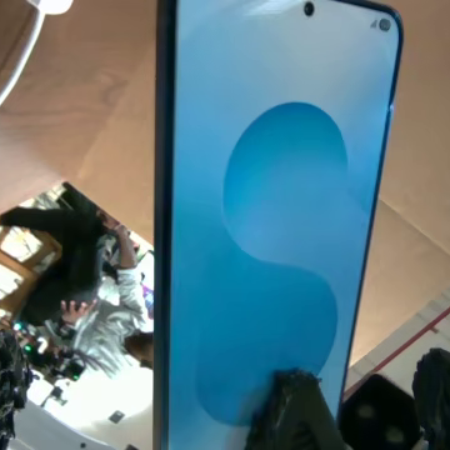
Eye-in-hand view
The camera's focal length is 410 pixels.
1. What advance is still needed to bring the fingertips level with the phone @ <278, 68>, in millimetres?
Something like 40 mm.
2. what sideways move puts the gripper in line with the phone @ <278, 68>, in millimetres?
It's 15 mm right.
3. Gripper-frame vertical error to the phone @ <278, 68>, in millimetres?
Jog 63 mm up.
